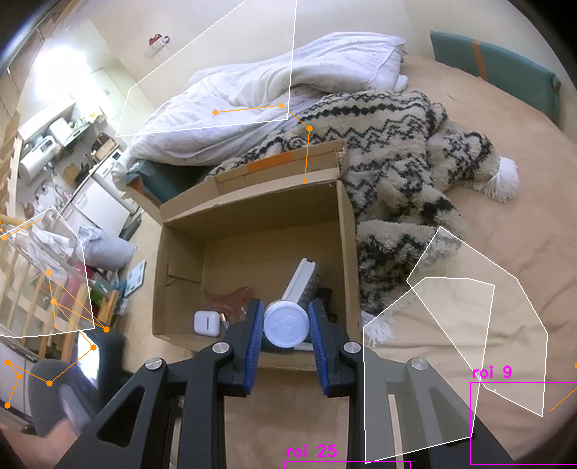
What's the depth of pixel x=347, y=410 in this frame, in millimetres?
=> About 207 mm.
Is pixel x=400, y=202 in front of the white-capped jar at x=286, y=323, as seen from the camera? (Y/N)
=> N.
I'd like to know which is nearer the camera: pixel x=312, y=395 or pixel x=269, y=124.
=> Pixel x=312, y=395.
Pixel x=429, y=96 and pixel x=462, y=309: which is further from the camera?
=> Pixel x=429, y=96.
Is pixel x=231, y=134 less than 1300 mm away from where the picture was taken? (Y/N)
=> Y.
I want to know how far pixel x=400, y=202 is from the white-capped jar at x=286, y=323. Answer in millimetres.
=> About 235 mm.
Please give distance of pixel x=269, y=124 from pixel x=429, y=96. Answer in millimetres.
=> About 591 mm.
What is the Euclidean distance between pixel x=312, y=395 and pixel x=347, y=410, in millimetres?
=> About 49 mm.
